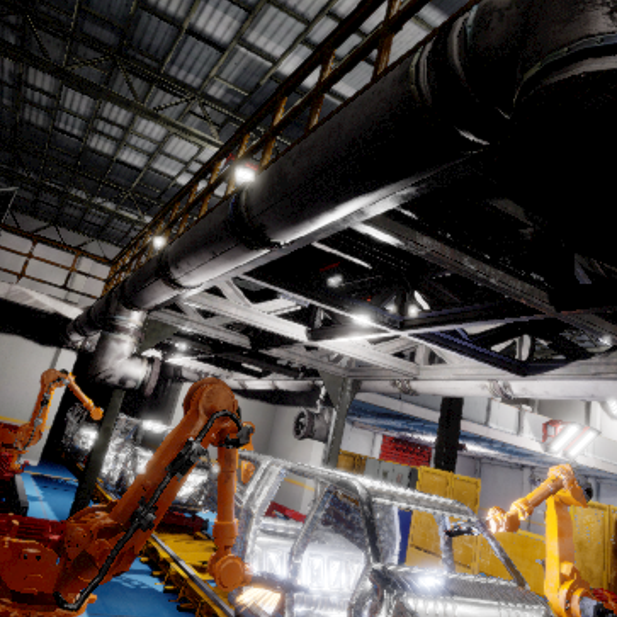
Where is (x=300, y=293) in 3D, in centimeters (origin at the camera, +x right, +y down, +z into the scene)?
(-8, -19, 543)

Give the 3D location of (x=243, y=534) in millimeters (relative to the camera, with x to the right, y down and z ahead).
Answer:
(-640, 2210, 5725)

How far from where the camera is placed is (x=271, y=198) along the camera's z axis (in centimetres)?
320

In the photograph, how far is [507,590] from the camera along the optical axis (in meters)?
4.61

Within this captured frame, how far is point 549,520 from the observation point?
21.7 ft

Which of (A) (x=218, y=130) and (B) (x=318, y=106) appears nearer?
(B) (x=318, y=106)

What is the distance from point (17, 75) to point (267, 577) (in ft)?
44.9

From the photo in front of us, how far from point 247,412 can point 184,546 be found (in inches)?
405

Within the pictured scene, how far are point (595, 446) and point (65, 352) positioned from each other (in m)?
20.7

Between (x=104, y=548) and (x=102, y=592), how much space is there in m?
3.68

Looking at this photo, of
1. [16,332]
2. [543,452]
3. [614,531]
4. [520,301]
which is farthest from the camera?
[543,452]

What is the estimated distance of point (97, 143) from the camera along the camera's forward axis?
1609cm

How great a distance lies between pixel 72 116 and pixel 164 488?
14.0 meters

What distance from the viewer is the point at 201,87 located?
39.4ft

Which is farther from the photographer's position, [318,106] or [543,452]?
[543,452]

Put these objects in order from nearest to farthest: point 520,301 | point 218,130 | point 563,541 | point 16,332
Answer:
point 520,301 < point 563,541 < point 218,130 < point 16,332

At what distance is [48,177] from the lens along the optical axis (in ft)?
57.8

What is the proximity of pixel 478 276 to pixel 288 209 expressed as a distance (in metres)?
1.56

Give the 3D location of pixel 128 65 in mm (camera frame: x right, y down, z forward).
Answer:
(-3998, -5445, 11621)

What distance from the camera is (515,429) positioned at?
21010mm

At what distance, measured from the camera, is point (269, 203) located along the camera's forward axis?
3230 mm

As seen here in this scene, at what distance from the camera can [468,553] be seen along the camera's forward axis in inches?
445

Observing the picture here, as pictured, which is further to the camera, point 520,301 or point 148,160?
point 148,160
